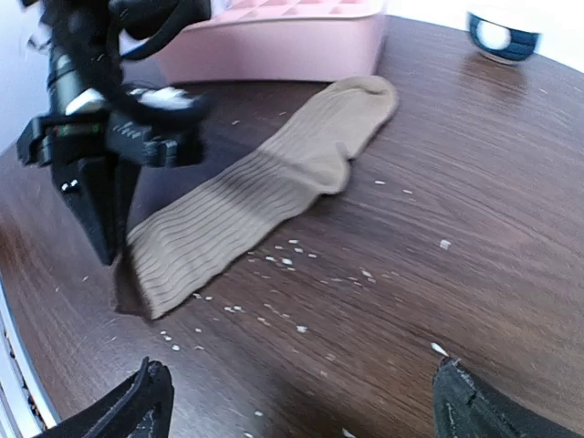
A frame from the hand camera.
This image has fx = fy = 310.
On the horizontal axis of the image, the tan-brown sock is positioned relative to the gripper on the left.
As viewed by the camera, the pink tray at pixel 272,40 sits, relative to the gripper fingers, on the left.
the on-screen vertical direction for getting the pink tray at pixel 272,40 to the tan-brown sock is down
